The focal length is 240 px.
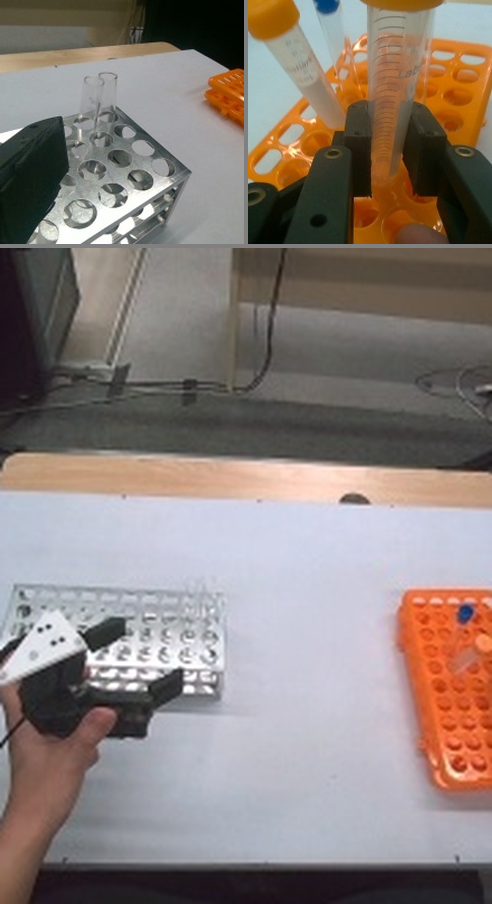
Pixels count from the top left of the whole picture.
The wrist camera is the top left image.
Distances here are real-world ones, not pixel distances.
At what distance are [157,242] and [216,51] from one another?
126.4cm

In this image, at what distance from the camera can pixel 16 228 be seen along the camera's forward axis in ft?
0.218

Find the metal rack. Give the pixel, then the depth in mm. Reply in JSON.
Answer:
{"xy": [114, 177], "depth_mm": 166}

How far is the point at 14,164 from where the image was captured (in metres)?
0.066

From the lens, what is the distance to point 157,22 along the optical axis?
4.685 feet

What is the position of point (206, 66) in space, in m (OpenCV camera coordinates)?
(0.206, -0.135, 0.565)

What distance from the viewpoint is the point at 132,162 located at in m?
0.179

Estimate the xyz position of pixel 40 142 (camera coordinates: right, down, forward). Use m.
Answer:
(-0.024, 0.006, 0.076)

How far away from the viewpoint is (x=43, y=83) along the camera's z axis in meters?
0.383

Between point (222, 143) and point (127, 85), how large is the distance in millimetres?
188

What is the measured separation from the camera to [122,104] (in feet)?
1.228

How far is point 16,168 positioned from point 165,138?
274mm

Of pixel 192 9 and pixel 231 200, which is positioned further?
pixel 192 9

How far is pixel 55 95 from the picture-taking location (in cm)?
36.1

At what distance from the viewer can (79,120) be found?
204mm

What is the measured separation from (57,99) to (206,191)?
23.3cm

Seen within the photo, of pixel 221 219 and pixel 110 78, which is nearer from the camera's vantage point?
pixel 110 78

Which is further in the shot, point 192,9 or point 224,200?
point 192,9
